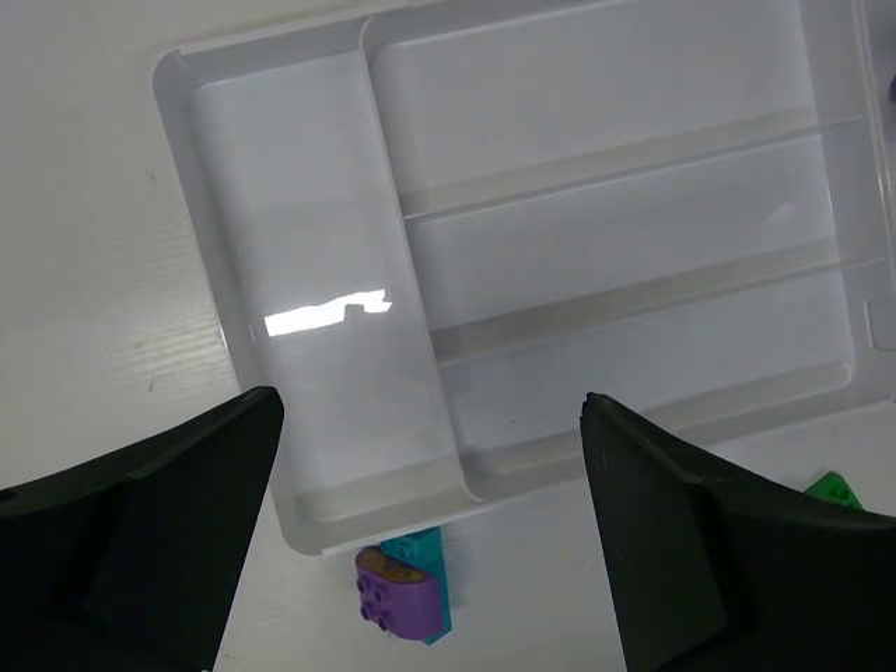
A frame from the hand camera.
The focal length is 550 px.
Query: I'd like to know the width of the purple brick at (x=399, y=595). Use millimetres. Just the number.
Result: 51
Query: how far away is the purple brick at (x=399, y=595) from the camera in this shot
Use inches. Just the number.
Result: 11.4
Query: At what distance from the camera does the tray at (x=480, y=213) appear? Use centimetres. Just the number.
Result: 32.1
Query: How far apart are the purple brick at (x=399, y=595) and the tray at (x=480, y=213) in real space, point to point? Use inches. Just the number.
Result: 8.5
